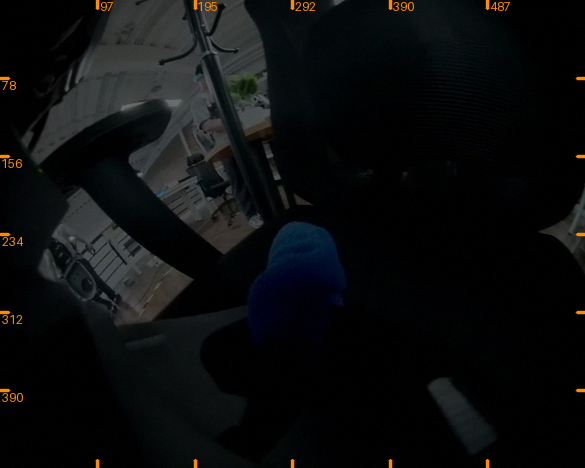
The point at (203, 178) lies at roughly 182 centimetres from the camera.
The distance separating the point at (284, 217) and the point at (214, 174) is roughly 229 centimetres.
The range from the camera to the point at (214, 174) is 192 centimetres.
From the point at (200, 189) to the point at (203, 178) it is 18 centimetres.
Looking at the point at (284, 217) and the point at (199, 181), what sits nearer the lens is the point at (284, 217).
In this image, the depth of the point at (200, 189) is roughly 181 centimetres.
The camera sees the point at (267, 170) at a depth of 48 centimetres.
